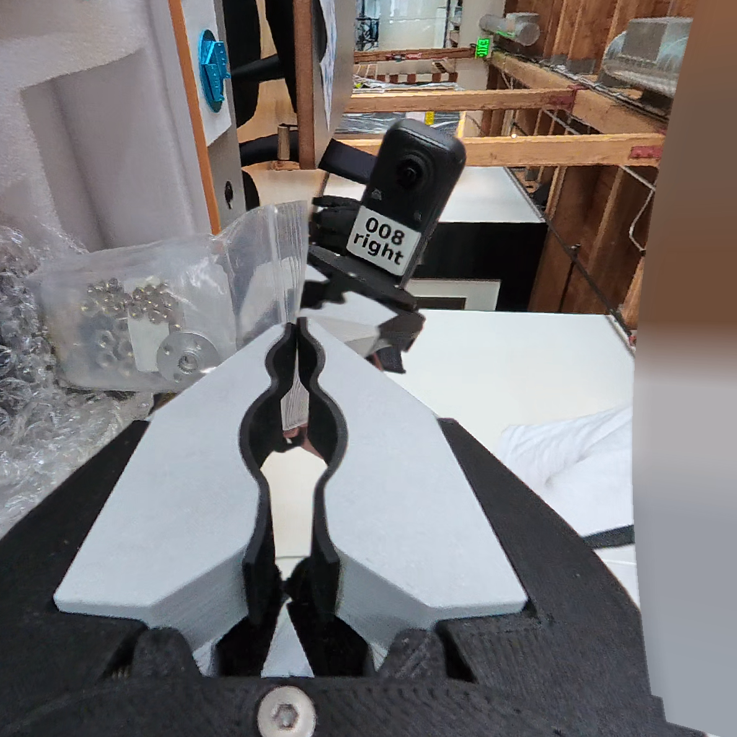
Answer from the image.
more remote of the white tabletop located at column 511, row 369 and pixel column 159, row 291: The white tabletop located at column 511, row 369
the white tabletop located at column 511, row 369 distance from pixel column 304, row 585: 3840mm
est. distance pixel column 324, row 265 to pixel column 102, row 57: 140mm
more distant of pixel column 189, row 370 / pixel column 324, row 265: Pixel column 324, row 265
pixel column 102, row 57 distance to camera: 213mm
